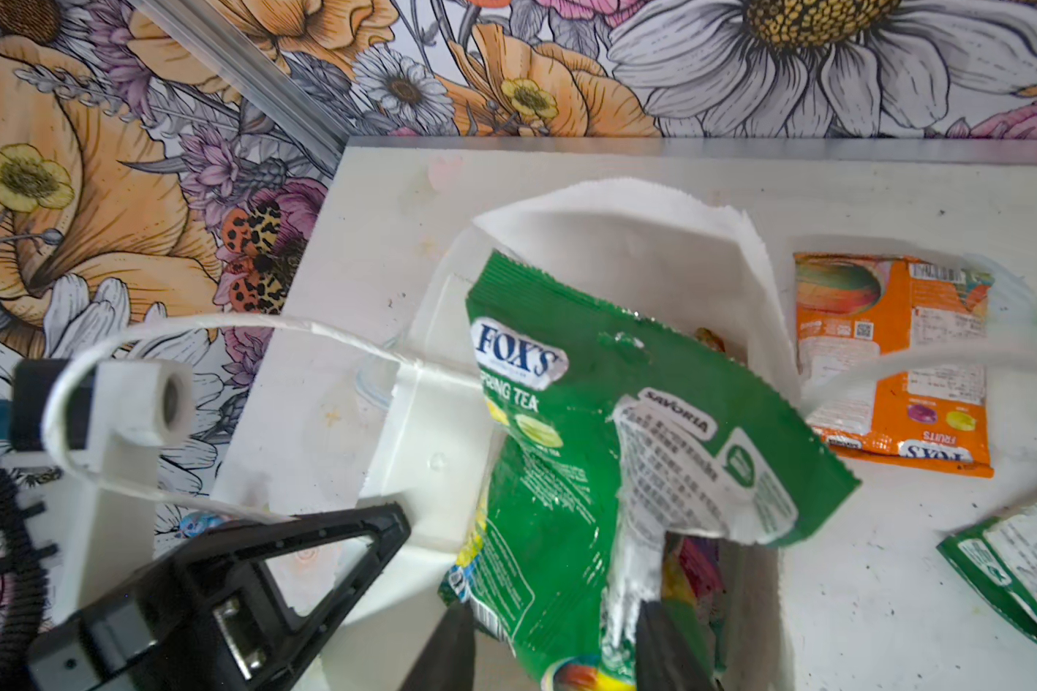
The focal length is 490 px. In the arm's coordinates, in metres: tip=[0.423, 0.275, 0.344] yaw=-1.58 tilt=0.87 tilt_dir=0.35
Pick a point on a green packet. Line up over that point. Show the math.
Green packet: pixel (549, 491)
Where the gripper would land: (617, 596)
Error right in the image ≈ -0.034 m
Error up in the image ≈ 0.030 m
Image right, in the arm's axes = (cos(yaw), sin(yaw)) = (cos(-1.58), sin(-1.58)) = (-0.009, -1.000)
Image up, in the arm's axes = (-sin(yaw), cos(yaw)) = (1.000, -0.009)
Move = error right × image right + error up × image up = -0.034 × (-0.009, -1.000) + 0.030 × (1.000, -0.009) = (0.030, 0.034) m
New position = tip + move = (0.423, 0.275) + (0.030, 0.034) = (0.453, 0.309) m
Length of the move = √(0.030² + 0.034²) = 0.045 m
Lined up to begin with (within 0.02 m)? 0.045 ≥ 0.02, so no
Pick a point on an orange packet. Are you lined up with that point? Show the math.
Orange packet: pixel (891, 354)
Where the gripper would land: (617, 596)
Error right in the image ≈ 0.139 m
Error up in the image ≈ 0.124 m
Image right, in the arm's axes = (cos(yaw), sin(yaw)) = (cos(-1.58), sin(-1.58)) = (-0.009, -1.000)
Image up, in the arm's axes = (-sin(yaw), cos(yaw)) = (1.000, -0.009)
Move = error right × image right + error up × image up = 0.139 × (-0.009, -1.000) + 0.124 × (1.000, -0.009) = (0.123, -0.140) m
New position = tip + move = (0.423, 0.275) + (0.123, -0.140) = (0.546, 0.135) m
Length of the move = √(0.123² + (-0.140)²) = 0.186 m
Lined up (within 0.02 m)? 0.186 ≥ 0.02, so no
